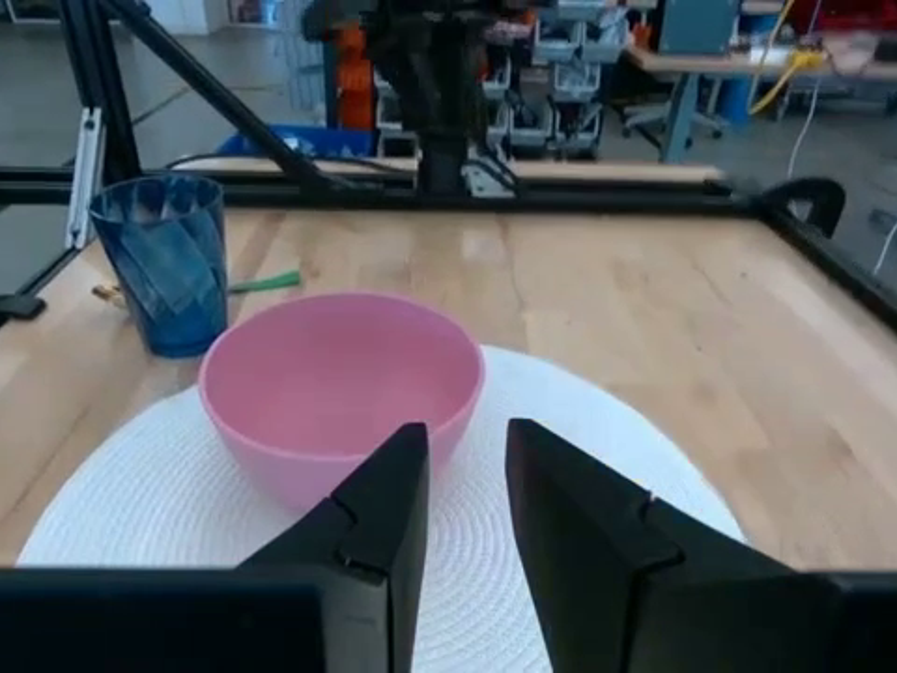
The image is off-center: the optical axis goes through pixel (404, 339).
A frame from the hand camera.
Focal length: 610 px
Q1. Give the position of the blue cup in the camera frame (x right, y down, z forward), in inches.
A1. (-6.5, -2.1, 16.1)

